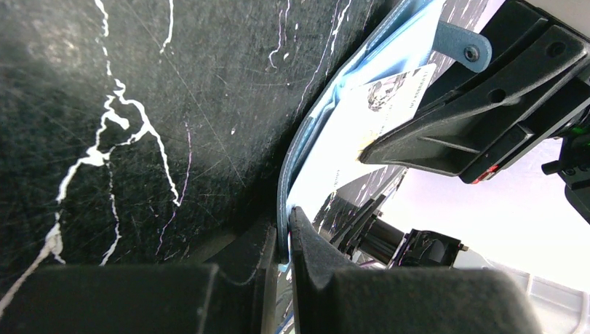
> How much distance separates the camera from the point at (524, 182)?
62.9 centimeters.
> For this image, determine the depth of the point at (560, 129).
22.0 centimeters.
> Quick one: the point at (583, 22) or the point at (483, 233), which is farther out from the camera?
The point at (483, 233).
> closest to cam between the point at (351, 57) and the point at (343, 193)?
The point at (351, 57).
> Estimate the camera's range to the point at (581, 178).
22.5 centimeters.
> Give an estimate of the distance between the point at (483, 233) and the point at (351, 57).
69.7 centimeters.
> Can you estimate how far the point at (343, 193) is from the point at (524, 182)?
54.9 centimeters.
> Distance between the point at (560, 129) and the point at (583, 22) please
7.8 centimeters.
